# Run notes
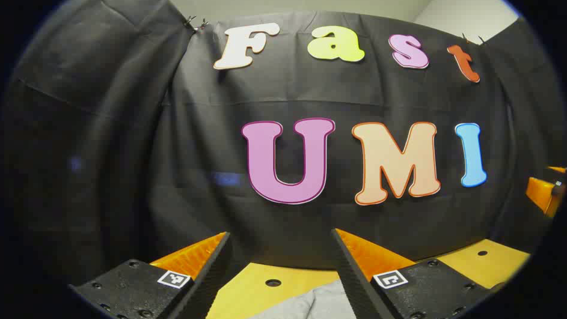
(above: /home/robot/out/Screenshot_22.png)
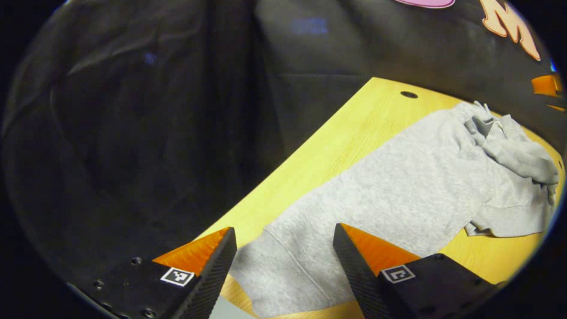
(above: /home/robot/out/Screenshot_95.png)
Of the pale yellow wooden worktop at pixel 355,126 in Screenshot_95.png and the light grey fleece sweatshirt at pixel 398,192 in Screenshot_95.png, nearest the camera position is the light grey fleece sweatshirt.
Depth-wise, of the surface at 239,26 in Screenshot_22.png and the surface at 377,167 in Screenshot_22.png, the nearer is the surface at 377,167 in Screenshot_22.png.
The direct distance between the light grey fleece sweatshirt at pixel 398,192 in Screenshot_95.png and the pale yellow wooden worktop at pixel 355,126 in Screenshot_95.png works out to 16.7 cm.
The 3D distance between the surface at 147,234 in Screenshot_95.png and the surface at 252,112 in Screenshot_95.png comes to 59.5 cm.
